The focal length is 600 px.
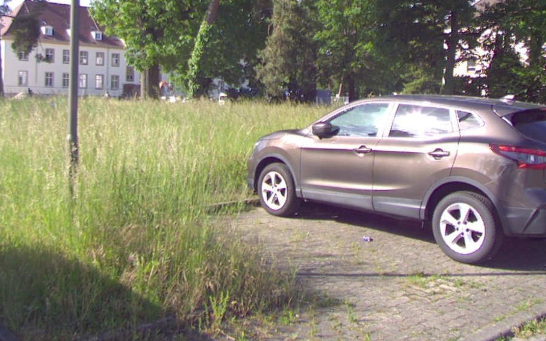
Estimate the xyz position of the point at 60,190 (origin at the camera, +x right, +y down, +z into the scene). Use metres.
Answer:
(-1.78, 0.16, 4.97)

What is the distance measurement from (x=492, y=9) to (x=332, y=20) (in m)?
21.2

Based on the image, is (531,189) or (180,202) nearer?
(531,189)

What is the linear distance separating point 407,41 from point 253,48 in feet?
35.6

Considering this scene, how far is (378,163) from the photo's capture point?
21.7 feet

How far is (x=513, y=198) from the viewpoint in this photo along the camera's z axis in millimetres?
5615

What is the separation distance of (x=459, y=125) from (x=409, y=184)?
79cm

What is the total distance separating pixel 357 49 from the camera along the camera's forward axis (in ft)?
193

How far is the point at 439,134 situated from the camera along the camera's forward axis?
244 inches

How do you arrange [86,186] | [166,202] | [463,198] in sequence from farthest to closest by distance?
[166,202] → [463,198] → [86,186]

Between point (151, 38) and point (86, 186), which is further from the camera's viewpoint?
point (151, 38)

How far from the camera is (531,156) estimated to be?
5.60m

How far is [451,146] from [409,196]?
0.70m

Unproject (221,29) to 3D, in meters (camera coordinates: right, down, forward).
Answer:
(-2.94, -7.72, 33.24)

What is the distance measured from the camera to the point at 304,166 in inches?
293

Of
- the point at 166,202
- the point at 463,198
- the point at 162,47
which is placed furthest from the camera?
the point at 162,47

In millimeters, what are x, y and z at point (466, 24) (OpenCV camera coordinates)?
(12943, -9434, 40008)

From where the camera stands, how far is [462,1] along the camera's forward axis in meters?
33.2

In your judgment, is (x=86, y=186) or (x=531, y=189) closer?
(x=86, y=186)

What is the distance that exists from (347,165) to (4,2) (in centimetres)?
4305

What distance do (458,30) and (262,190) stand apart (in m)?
33.3

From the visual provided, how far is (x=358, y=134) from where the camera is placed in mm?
6964

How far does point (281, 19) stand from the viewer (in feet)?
93.1
